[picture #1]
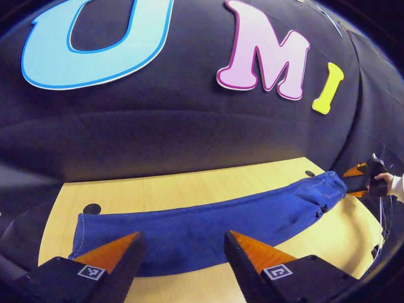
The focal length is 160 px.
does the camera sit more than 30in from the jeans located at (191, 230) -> Nope.
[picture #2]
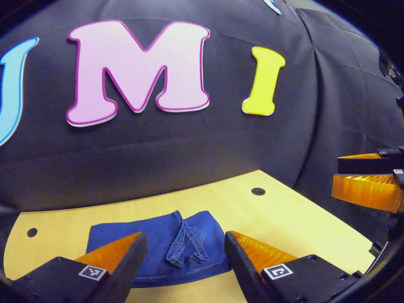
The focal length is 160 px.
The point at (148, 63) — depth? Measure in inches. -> 10.1
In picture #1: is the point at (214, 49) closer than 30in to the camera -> Yep.
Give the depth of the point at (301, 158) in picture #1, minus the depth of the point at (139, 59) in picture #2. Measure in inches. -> 19.8
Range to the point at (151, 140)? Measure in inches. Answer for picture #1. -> 15.7
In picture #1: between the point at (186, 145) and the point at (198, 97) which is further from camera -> point at (186, 145)
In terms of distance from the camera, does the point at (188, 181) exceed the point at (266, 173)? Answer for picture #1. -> Nope.
